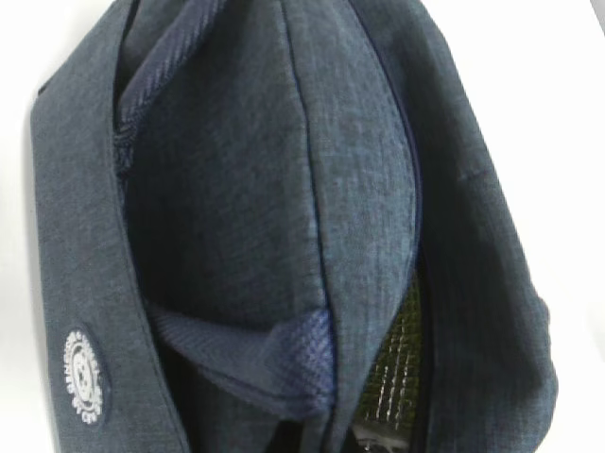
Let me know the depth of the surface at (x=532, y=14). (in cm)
62.5
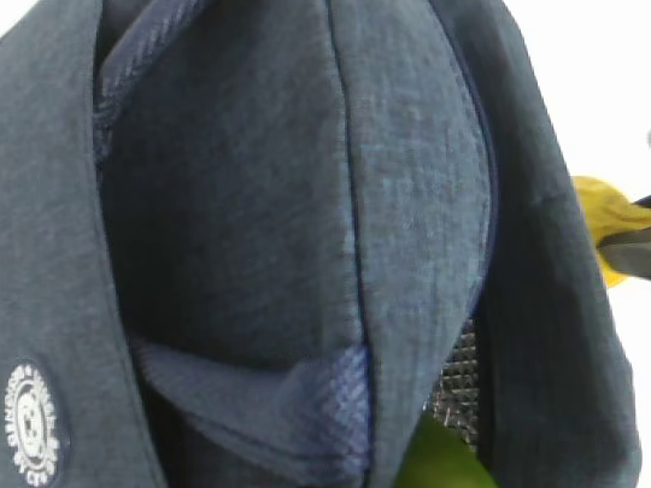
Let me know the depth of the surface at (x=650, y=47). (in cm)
62.0
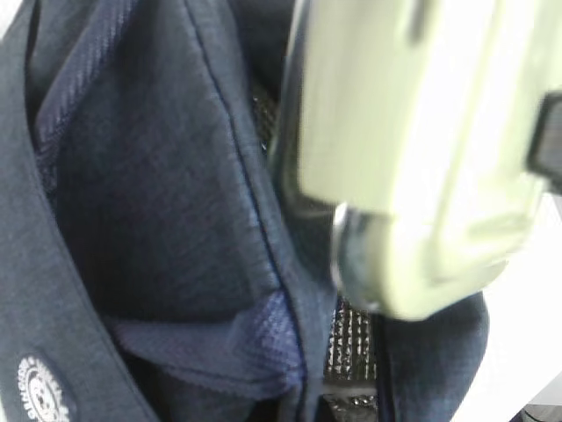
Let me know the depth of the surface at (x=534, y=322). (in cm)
50.5
